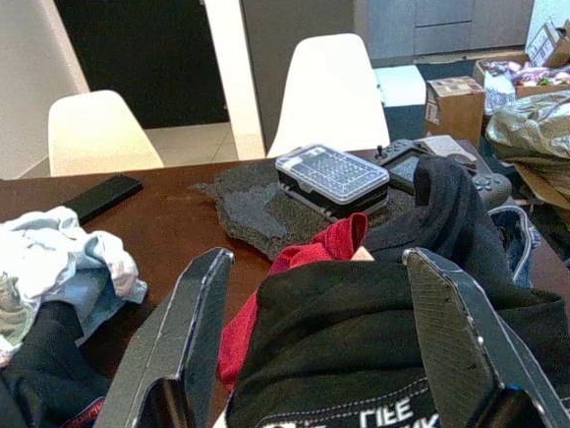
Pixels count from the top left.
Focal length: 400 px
line length the surface at (425, 150) to the surface at (476, 408) (inches): 22.8
closer to camera (the surface at (268, 282) vs the surface at (476, 408)): surface at (476, 408)
Euclidean the surface at (502, 132)–the surface at (52, 386) (inches): 61.9
the surface at (177, 298) depth value (inches): 3.3
camera proximity the surface at (52, 386) vs the surface at (502, 132): surface at (52, 386)
farther item, the surface at (197, 376) vs the surface at (425, 150): surface at (425, 150)
the surface at (268, 282) / the surface at (177, 298) distance (inches): 7.0
